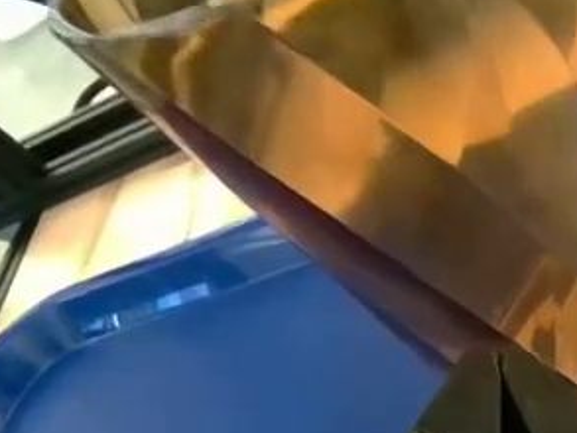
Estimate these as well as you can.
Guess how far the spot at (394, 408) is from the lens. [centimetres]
22.2 centimetres

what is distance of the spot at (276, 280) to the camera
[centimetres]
30.4 centimetres

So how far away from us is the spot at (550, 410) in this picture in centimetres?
7.3 centimetres

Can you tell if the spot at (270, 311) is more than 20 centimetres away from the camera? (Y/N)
Y

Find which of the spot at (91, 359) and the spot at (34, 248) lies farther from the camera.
the spot at (34, 248)

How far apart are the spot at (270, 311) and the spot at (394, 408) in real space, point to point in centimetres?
8.7 centimetres

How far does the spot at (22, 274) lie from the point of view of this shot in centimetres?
43.3 centimetres

